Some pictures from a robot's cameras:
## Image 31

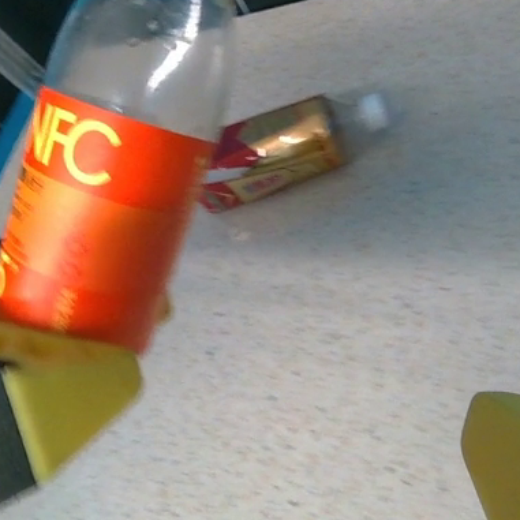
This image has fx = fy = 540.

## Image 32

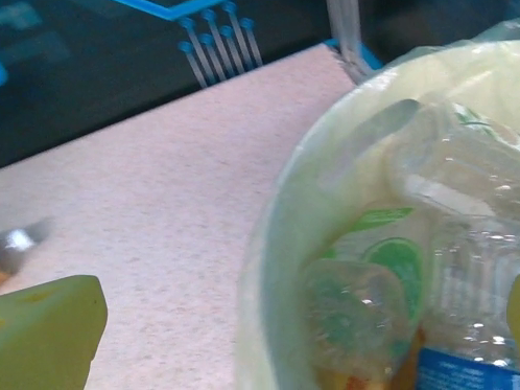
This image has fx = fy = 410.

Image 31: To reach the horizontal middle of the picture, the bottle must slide right.
